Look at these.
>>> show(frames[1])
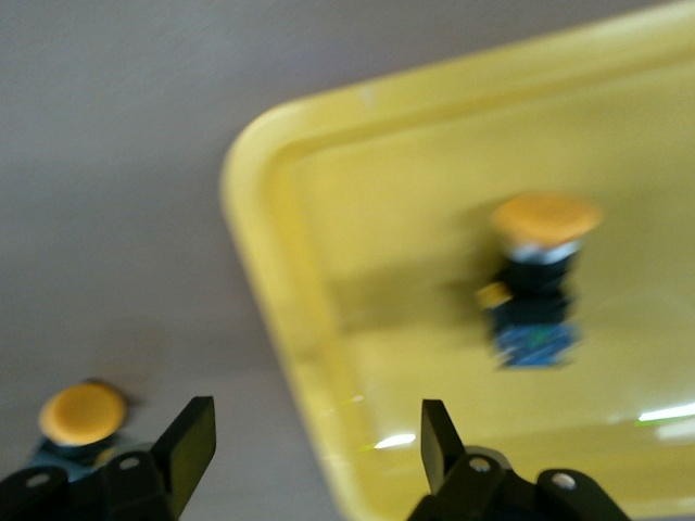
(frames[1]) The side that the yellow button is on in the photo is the left.
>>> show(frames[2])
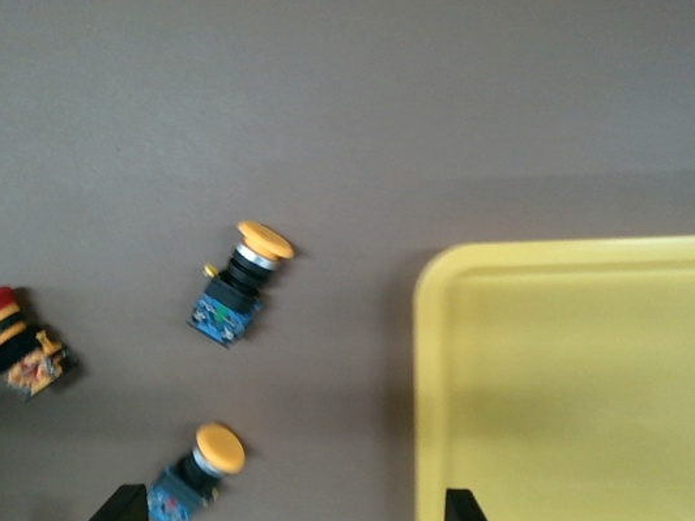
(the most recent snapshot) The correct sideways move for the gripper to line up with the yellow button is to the left.
